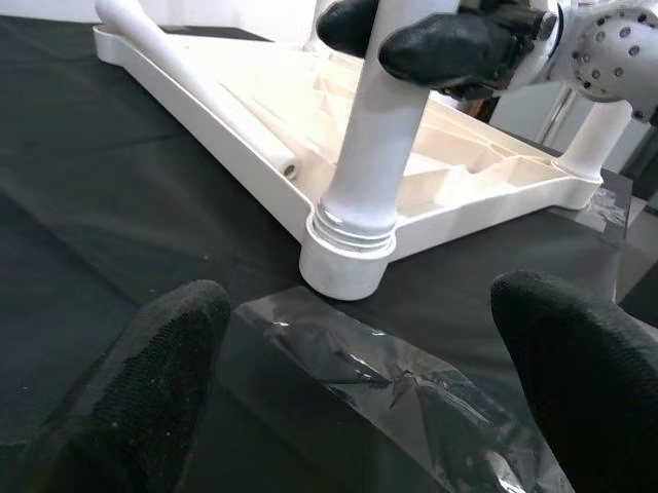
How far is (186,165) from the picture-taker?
356mm

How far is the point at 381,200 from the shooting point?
0.796 feet

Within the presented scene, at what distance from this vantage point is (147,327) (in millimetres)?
72

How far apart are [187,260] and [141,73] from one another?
30.4 centimetres

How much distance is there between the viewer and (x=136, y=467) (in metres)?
0.059

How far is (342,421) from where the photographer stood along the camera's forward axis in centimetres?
20.2

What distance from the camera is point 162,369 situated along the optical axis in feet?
0.219

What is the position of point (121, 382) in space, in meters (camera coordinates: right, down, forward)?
(-0.030, 0.020, 0.061)

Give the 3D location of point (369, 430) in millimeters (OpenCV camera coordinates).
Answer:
(20, 90, 202)

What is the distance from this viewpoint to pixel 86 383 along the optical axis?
0.061m

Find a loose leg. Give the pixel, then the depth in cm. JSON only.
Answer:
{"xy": [207, 86], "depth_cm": 40.6}

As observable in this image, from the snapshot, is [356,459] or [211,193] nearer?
[356,459]

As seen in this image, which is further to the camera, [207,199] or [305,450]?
[207,199]

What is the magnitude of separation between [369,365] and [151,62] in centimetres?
39.8

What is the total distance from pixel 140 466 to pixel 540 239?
0.421m

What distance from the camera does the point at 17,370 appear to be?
7.27 inches

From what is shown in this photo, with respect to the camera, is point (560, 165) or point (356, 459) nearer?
point (356, 459)

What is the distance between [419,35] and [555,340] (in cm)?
14.7
